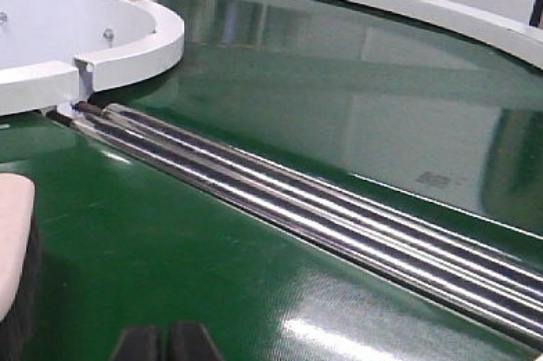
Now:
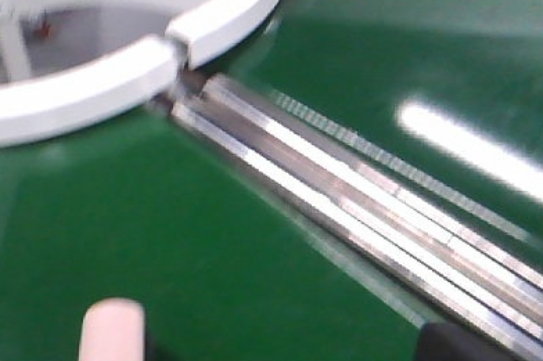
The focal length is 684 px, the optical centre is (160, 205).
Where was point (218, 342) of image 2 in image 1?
[108, 251]
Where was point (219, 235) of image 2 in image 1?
[113, 188]
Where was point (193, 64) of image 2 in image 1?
[95, 88]
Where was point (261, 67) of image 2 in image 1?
[156, 102]
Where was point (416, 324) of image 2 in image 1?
[297, 244]
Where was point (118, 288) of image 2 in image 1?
hidden
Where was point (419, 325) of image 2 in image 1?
[300, 245]
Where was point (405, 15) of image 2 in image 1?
[280, 84]
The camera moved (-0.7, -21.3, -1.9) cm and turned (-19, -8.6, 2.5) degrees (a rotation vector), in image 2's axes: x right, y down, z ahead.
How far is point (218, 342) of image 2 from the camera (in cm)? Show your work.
Match in image 1: (108, 251)
Lens distortion: small
Corrected for the turn = (108, 251) rotated by (19, 8.6, -2.5) degrees = (209, 19)
Shift in y = 19 - 342 = -323 px
Pixels from centre = 19 - 205 = -186 px
Depth = (focal length * move down - pixels from centre * move ahead) / shift = (684 * (-21.3) - (-186) * (-1.9)) / (-323) = (-14569.2 - 353.4) / (-323) = -14922.6 / (-323) = 46.2 cm
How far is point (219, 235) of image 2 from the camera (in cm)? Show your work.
Match in image 1: (113, 188)
Lens distortion: small
Corrected for the turn = (113, 188) rotated by (19, 8.6, -2.5) degrees = (211, -50)
Shift in y = -50 - 235 = -285 px
Pixels from centre = -50 - 205 = -255 px
Depth = (focal length * move down - pixels from centre * move ahead) / shift = (684 * (-21.3) - (-255) * (-1.9)) / (-285) = (-14569.2 - 484.5) / (-285) = -15053.7 / (-285) = 52.8 cm
